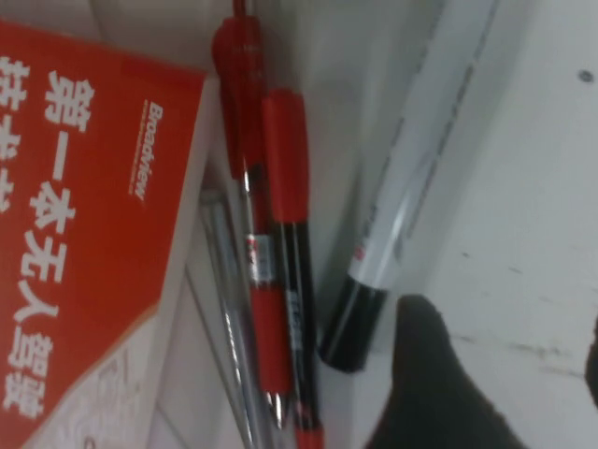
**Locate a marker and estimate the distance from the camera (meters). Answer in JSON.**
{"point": [418, 192], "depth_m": 0.176}

